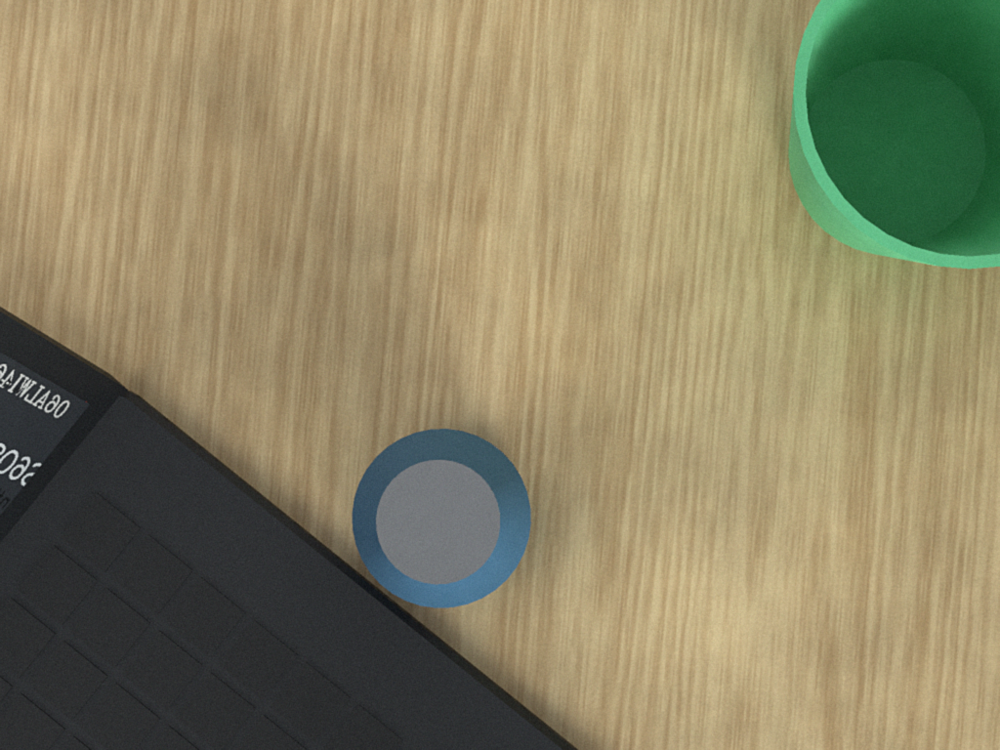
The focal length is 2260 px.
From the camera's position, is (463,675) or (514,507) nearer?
(514,507)

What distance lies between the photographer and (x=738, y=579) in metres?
0.65

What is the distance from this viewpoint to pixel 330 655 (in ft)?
2.09

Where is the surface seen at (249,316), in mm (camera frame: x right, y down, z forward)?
(-72, -17, 652)

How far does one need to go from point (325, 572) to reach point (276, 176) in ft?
0.38

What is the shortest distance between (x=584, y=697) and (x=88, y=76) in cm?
22.9

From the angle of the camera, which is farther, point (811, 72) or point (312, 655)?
point (312, 655)

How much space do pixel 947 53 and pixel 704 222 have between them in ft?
0.27

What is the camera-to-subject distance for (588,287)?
653mm

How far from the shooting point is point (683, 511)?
0.65 m

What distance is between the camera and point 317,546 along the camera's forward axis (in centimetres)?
63.9

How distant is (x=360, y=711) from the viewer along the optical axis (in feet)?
2.08

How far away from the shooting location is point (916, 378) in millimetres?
652

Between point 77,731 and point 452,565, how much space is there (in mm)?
151

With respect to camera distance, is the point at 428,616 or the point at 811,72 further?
the point at 428,616

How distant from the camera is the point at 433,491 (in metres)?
0.55

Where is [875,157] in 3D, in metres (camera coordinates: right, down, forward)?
(0.108, -0.062, 0.650)
